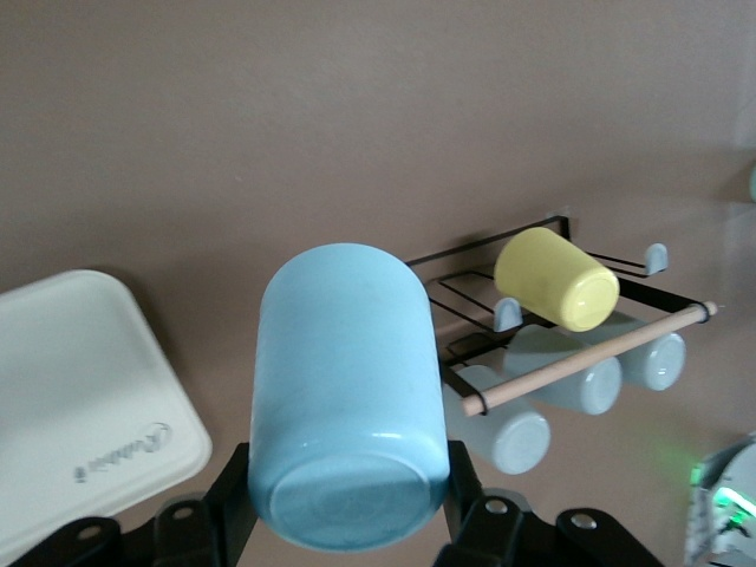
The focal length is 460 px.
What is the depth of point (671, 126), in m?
0.556
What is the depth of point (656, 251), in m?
0.376
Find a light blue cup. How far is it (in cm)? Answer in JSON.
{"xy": [350, 455], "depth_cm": 11.5}
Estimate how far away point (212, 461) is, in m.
0.455
